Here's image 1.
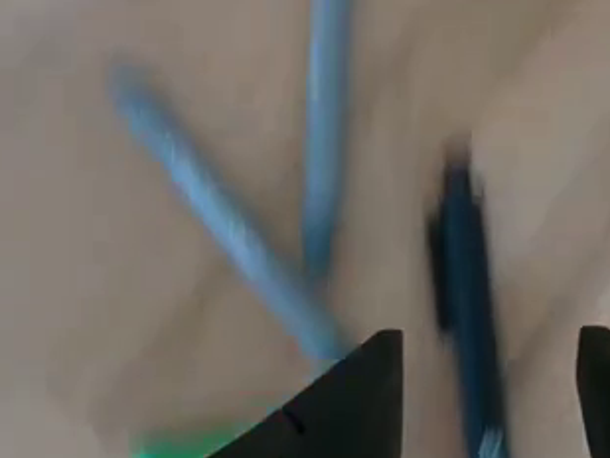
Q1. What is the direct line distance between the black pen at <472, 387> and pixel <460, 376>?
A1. 0.4 cm

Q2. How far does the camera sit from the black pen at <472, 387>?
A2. 13.4 cm

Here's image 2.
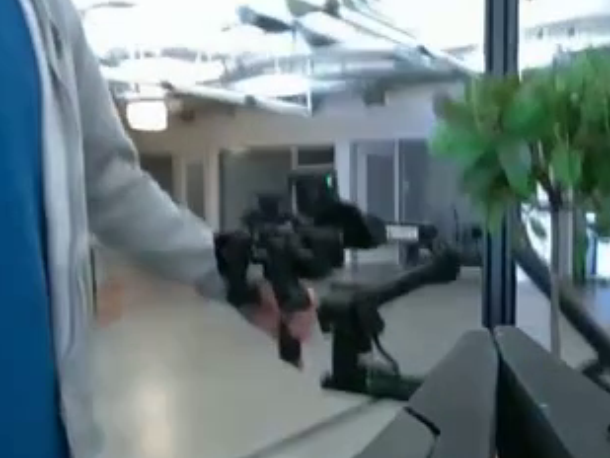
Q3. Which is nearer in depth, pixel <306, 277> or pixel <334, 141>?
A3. Pixel <306, 277>

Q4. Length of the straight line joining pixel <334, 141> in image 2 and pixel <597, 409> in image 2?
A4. 520.7 cm

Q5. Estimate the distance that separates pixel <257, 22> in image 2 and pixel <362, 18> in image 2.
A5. 84.4 cm

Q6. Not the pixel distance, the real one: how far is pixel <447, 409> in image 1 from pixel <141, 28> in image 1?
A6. 10.7 cm

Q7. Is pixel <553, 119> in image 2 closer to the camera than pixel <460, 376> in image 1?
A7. Nope

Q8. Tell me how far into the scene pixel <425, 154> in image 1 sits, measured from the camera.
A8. 14.0 cm

